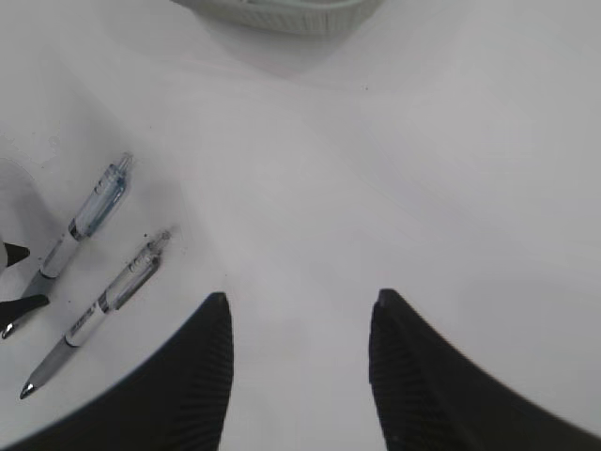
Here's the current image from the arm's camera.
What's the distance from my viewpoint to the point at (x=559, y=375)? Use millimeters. I'd estimate 289 millimeters.
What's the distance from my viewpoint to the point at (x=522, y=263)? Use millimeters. I'd estimate 285 millimeters.
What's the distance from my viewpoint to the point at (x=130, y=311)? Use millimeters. I'd estimate 308 millimeters.
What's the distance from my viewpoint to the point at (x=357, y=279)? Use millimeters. I'd estimate 295 millimeters.
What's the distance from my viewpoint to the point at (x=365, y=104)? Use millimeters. I'd estimate 286 millimeters.
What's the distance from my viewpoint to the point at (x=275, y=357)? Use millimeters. I'd estimate 303 millimeters.
